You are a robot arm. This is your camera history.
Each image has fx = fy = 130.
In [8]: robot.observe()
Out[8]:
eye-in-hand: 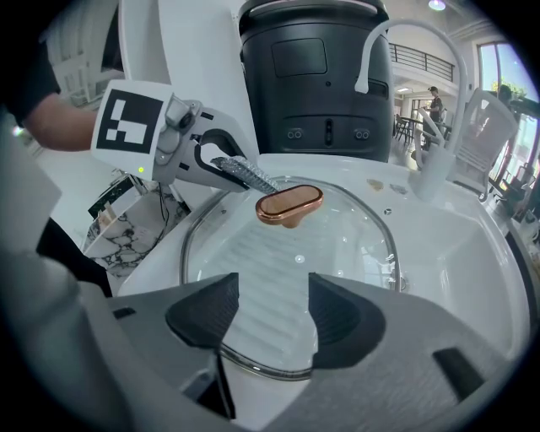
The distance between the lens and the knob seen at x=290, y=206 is 4.8 inches.
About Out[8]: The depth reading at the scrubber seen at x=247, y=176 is 5.3 inches.
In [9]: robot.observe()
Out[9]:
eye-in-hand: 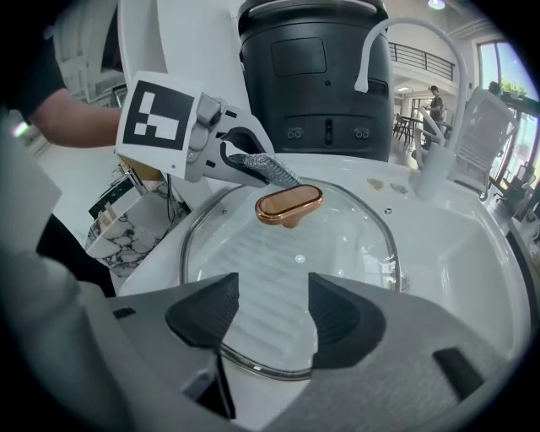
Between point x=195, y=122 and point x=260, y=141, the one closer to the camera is point x=195, y=122.
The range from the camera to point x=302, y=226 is 9.4 inches.
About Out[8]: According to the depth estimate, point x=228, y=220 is 8.9 inches from the camera.
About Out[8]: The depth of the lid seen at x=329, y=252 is 7.4 inches.
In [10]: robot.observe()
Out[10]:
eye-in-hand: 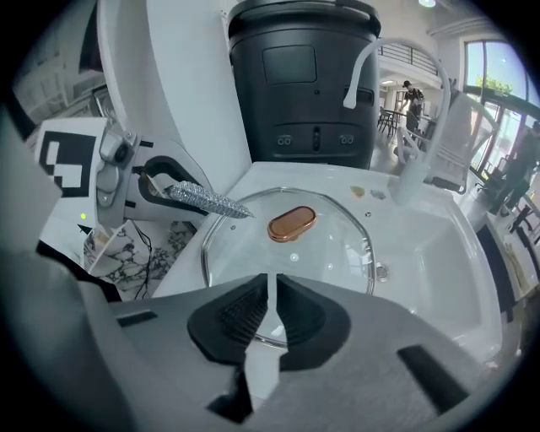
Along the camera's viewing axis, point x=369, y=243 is 8.2 inches out.
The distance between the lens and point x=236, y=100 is 11.6 inches.
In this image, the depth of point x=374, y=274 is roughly 6.7 inches.
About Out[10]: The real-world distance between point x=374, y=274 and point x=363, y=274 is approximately 0.7 inches.
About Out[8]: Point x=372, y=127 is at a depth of 12.2 inches.
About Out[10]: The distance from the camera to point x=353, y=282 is 7.1 inches.
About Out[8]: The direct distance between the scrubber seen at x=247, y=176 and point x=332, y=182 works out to 7.8 inches.
